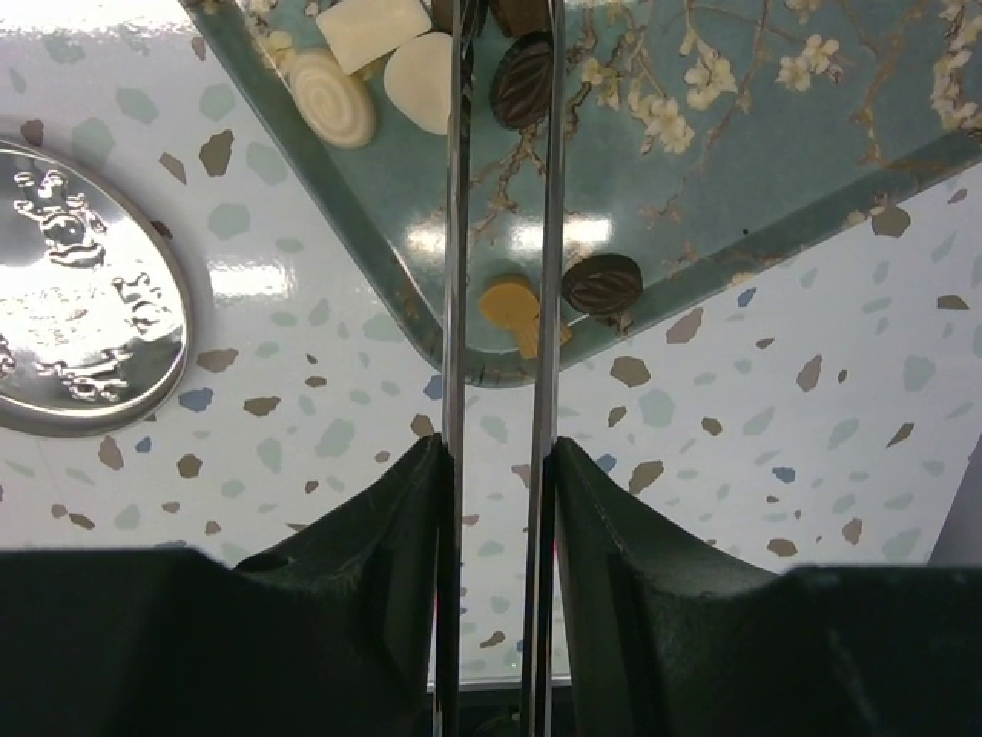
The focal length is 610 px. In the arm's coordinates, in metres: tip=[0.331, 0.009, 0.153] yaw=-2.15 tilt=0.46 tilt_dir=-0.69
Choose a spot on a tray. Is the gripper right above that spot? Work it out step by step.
Tray: pixel (806, 134)
Going straight down, the gripper lands at: (485, 302)
Error right in the image ≈ 0.136 m
Error up in the image ≈ 0.068 m
Image right, in the arm's axes = (cos(yaw), sin(yaw)) = (cos(-2.15), sin(-2.15)) = (-0.547, -0.837)
Image up, in the arm's axes = (-sin(yaw), cos(yaw)) = (0.837, -0.547)
Move = error right × image right + error up × image up = 0.136 × (-0.547, -0.837) + 0.068 × (0.837, -0.547) = (-0.017, -0.151) m
New position = tip + move = (0.331, 0.009) + (-0.017, -0.151) = (0.314, -0.142) m
Distance to move = √((-0.017)² + (-0.151)²) = 0.152 m
Lined up (within 0.02 m)? 0.152 ≥ 0.02, so no
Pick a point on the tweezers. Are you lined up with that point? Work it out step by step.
Tweezers: pixel (547, 375)
Going straight down, the gripper lands at: (485, 302)
Error right in the image ≈ 0.012 m
Error up in the image ≈ 0.018 m, ignoring height (the point only appears below the landing spot because of the viewpoint)
Image right, in the arm's axes = (cos(yaw), sin(yaw)) = (cos(-2.15), sin(-2.15)) = (-0.547, -0.837)
Image up, in the arm's axes = (-sin(yaw), cos(yaw)) = (0.837, -0.547)
Move = error right × image right + error up × image up = 0.012 × (-0.547, -0.837) + 0.018 × (0.837, -0.547) = (0.009, -0.020) m
New position = tip + move = (0.331, 0.009) + (0.009, -0.020) = (0.340, -0.011) m
Distance to move = √(0.009² + (-0.020)²) = 0.022 m
Lined up (within 0.02 m)? 0.022 ≥ 0.02, so no
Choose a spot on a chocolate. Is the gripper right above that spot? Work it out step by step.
Chocolate: pixel (602, 284)
Going straight down, the gripper lands at: (485, 302)
Error right in the image ≈ 0.051 m
Error up in the image ≈ 0.008 m
Image right, in the arm's axes = (cos(yaw), sin(yaw)) = (cos(-2.15), sin(-2.15)) = (-0.547, -0.837)
Image up, in the arm's axes = (-sin(yaw), cos(yaw)) = (0.837, -0.547)
Move = error right × image right + error up × image up = 0.051 × (-0.547, -0.837) + 0.008 × (0.837, -0.547) = (-0.021, -0.047) m
New position = tip + move = (0.331, 0.009) + (-0.021, -0.047) = (0.310, -0.038) m
Distance to move = √((-0.021)² + (-0.047)²) = 0.051 m
Lined up (within 0.02 m)? 0.051 ≥ 0.02, so no
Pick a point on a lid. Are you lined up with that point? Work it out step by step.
Lid: pixel (94, 298)
Going straight down, the gripper lands at: (485, 302)
Error right in the image ≈ -0.178 m
Error up in the image ≈ 0.001 m
Image right, in the arm's axes = (cos(yaw), sin(yaw)) = (cos(-2.15), sin(-2.15)) = (-0.547, -0.837)
Image up, in the arm's axes = (-sin(yaw), cos(yaw)) = (0.837, -0.547)
Move = error right × image right + error up × image up = -0.178 × (-0.547, -0.837) + 0.001 × (0.837, -0.547) = (0.098, 0.148) m
New position = tip + move = (0.331, 0.009) + (0.098, 0.148) = (0.429, 0.157) m
Distance to move = √(0.098² + 0.148²) = 0.178 m
Lined up (within 0.02 m)? 0.178 ≥ 0.02, so no
